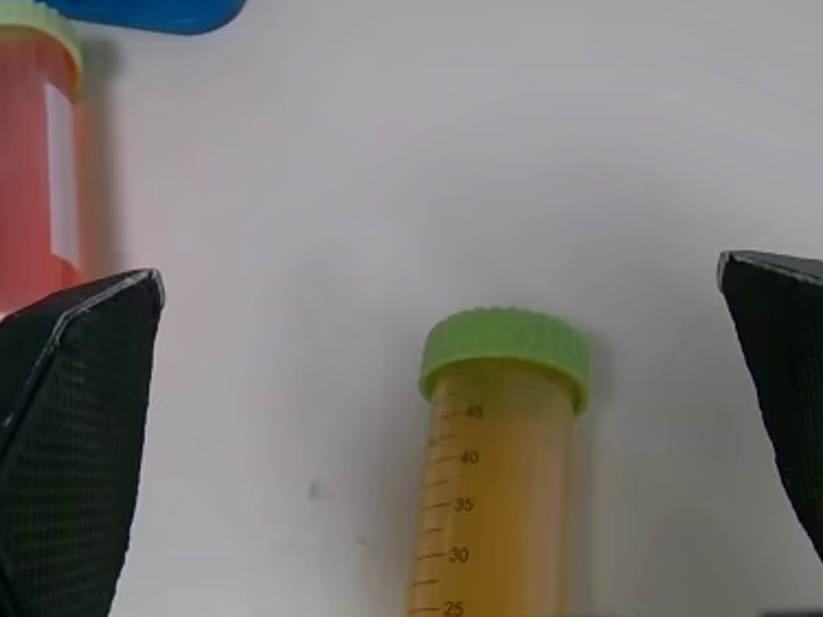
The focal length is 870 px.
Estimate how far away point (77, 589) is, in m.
0.07
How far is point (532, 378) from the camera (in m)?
0.17
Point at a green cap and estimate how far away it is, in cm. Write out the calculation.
Location: (532, 337)
Edges: (423, 347), (589, 364)
Apparent span = sqrt((589 - 423)^2 + (364 - 347)^2) = 167 px
Real span: about 3.5 cm
Distance = focal length * real span / apparent span = 870 * 3.5 / 167 = 18.2 cm
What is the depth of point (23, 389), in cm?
6.8
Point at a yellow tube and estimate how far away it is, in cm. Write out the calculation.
Location: (505, 369)
Edges: (425, 471), (572, 482)
Apparent span = sqrt((572 - 425)^2 + (482 - 471)^2) = 147 px
Real span: about 2.8 cm
Distance = focal length * real span / apparent span = 870 * 2.8 / 147 = 16.6 cm
